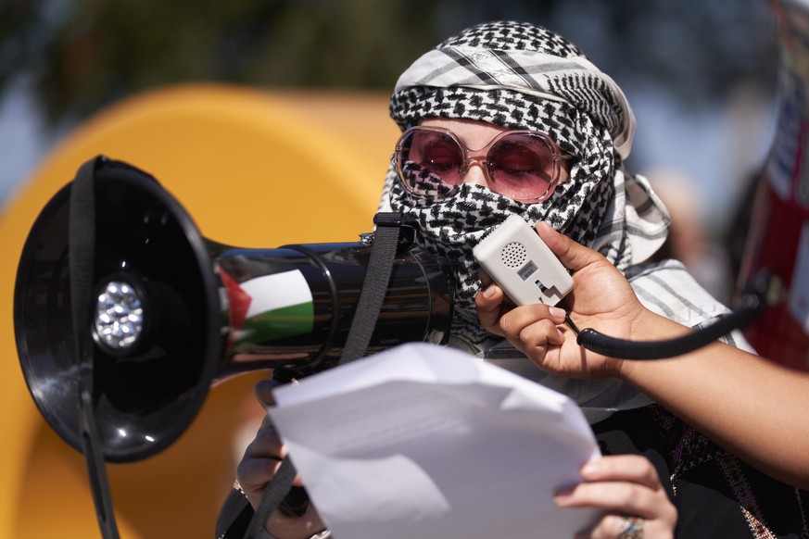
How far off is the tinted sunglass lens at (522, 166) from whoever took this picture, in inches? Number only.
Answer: 52.8
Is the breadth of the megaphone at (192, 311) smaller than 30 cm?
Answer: Yes
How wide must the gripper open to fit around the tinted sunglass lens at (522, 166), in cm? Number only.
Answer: 5.9
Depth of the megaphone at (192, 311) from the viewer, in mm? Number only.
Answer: 1220
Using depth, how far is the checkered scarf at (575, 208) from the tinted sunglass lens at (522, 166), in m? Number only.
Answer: 0.058
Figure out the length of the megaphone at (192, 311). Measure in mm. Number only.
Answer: 339
